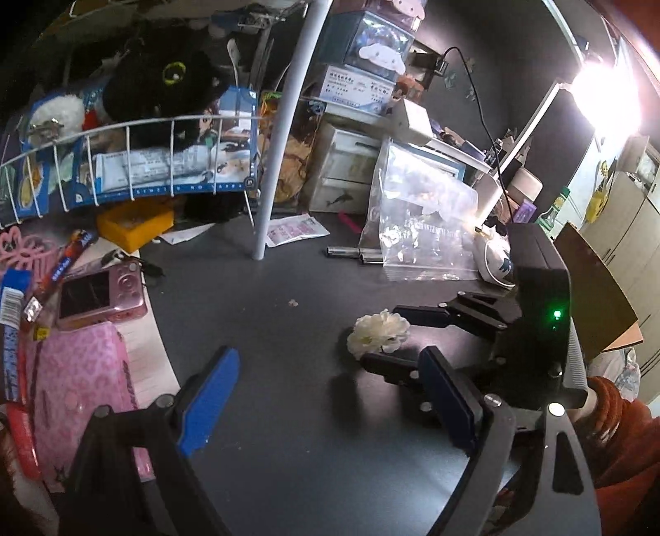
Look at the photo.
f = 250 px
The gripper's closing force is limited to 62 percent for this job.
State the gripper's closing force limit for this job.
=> The closing force is limited to 62 percent.
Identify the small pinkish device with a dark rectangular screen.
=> It looks like a compact digital camera.
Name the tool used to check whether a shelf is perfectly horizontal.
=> A spirit level
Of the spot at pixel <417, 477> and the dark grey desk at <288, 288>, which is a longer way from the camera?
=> the dark grey desk at <288, 288>
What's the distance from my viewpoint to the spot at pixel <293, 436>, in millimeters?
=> 150 mm
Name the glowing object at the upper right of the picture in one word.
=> Lamp
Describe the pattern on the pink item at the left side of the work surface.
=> It has a spotted pattern that looks like leopard print.
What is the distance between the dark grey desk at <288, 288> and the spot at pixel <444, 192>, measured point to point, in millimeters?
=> 265 mm
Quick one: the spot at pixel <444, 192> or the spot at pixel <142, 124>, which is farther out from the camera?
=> the spot at pixel <444, 192>
